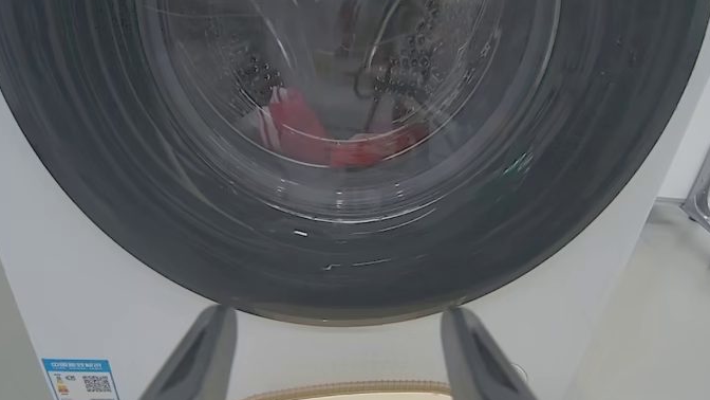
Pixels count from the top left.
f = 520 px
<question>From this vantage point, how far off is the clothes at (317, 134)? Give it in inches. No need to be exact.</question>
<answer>19 inches.</answer>
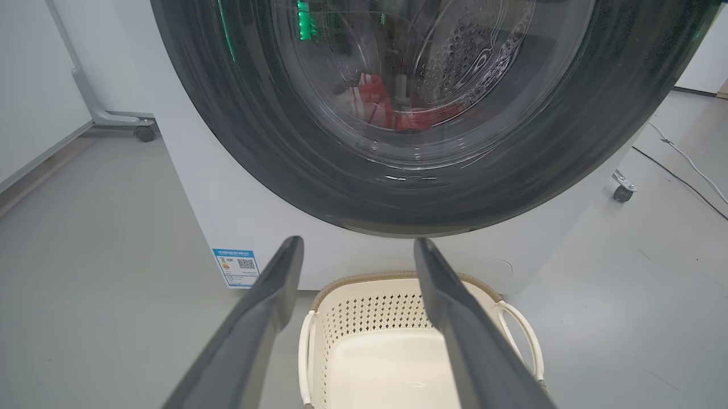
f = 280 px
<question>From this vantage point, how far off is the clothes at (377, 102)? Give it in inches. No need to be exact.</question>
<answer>14 inches.</answer>
